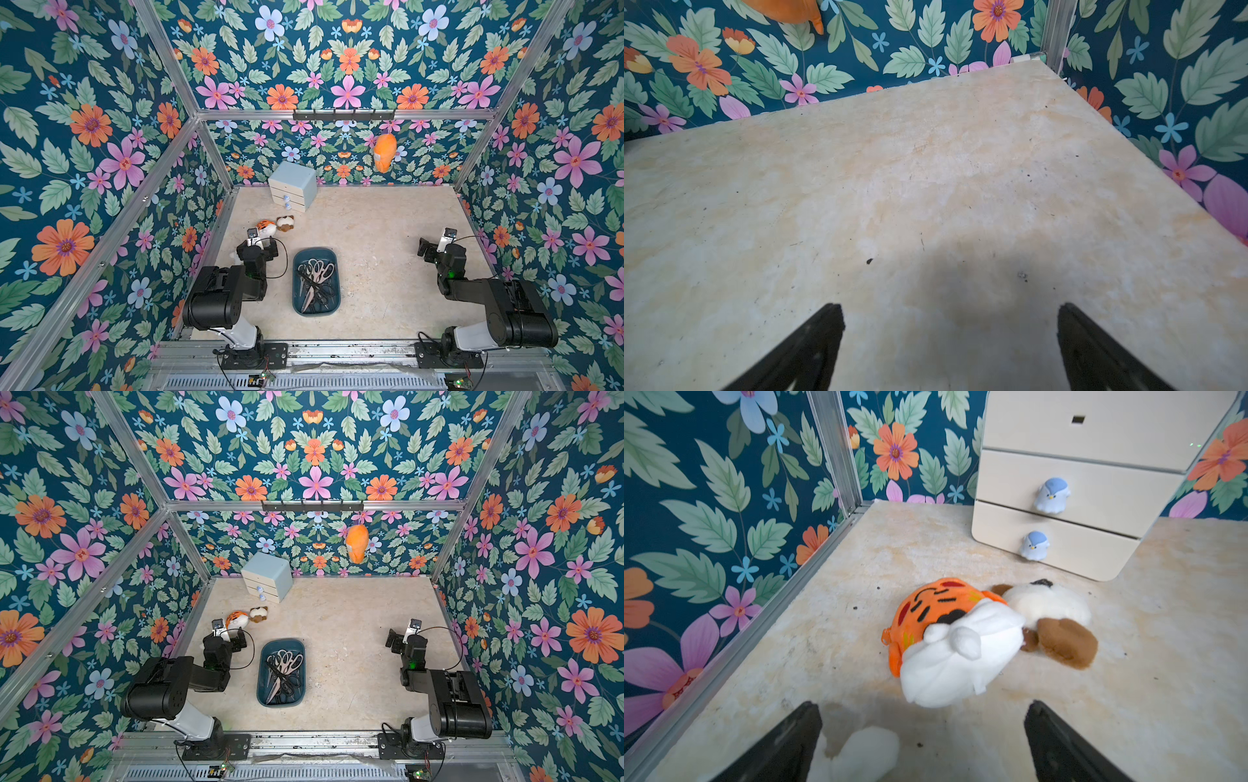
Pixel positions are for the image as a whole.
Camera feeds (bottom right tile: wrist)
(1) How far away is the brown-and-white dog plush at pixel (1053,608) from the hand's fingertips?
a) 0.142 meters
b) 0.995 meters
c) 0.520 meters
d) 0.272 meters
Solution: a) 0.142 meters
